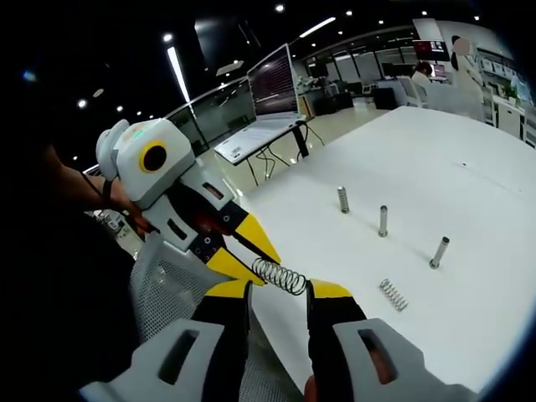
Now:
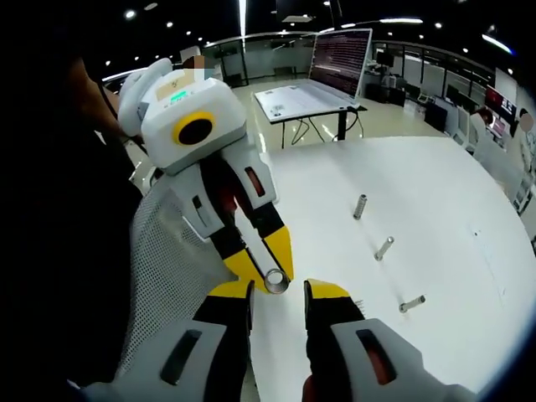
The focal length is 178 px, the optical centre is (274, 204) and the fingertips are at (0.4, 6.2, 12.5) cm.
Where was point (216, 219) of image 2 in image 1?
[190, 230]
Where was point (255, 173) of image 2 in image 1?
[212, 186]
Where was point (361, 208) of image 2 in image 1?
[345, 200]
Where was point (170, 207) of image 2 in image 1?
[164, 266]
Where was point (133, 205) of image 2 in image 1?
[128, 268]
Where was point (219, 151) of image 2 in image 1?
[178, 179]
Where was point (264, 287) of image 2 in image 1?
[260, 281]
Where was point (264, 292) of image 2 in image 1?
[260, 285]
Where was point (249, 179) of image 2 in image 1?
[208, 191]
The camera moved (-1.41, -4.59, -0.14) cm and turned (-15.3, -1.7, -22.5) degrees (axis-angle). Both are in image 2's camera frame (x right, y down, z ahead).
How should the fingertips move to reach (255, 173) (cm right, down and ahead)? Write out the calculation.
In image 1: (212, 186)
Lens distortion: small
With the camera's turn undone = (212, 186) rotated by (15.3, 1.7, 22.5) degrees = (235, 113)
Parallax in y = 113 - 173 = -60 px
Pixels from centre = 113 - 204 = -91 px
Depth = (focal length * move down - pixels from centre * move ahead) / parallax = (178 * (-4.59) - (-91) * (-0.14)) / (-60) = (-817.02 - 12.74) / (-60) = -829.76 / (-60) = 13.8 cm
Right of the camera = (x - centre x) * depth / focal length = (255 - 274) * 13.8 / 178 = -1.5 cm
Down from the camera = (y - centre y) * depth / focal length = (173 - 204) * 13.8 / 178 = -2.4 cm
From the fingertips = (right, down, depth) - fingertips = (-1.5, -2.4, 13.8) - (0.4, 6.2, 12.5) = (-1.9, -8.6, 1.3) cm
Between the fingers? no
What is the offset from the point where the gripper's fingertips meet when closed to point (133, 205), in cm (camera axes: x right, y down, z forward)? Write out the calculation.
In image 1: (128, 268)
Lens distortion: noticeable, but triangulation still works here
With the camera's turn undone = (128, 268) rotated by (15.3, 1.7, 22.5) degrees = (135, 162)
Parallax in y = 162 - 205 = -43 px
Pixels from centre = 162 - 204 = -42 px
Depth = (focal length * move down - pixels from centre * move ahead) / parallax = (178 * (-4.59) - (-42) * (-0.14)) / (-43) = (-817.02 - 5.88) / (-43) = -822.9 / (-43) = 19.1 cm
Right of the camera ~ -19.8 cm
Down from the camera ~ 0.1 cm
From the fingertips = (right, down, depth) - fingertips = (-19.8, 0.1, 19.1) - (0.4, 6.2, 12.5) = (-20.2, -6.1, 6.6) cm
Between the fingers? no
